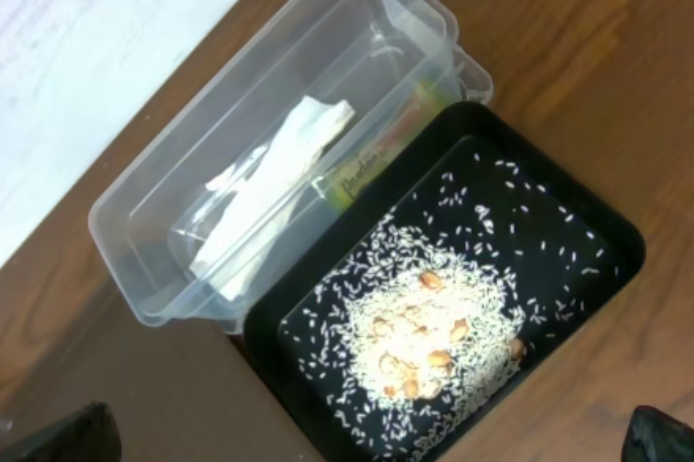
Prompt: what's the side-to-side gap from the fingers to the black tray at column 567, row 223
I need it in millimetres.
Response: right: 151

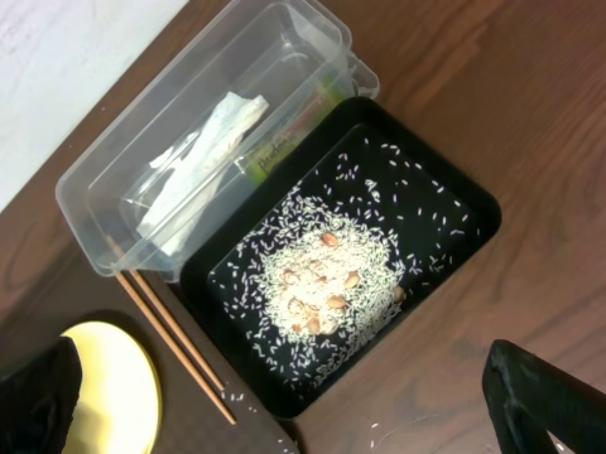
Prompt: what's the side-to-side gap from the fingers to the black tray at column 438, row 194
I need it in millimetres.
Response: right: 151

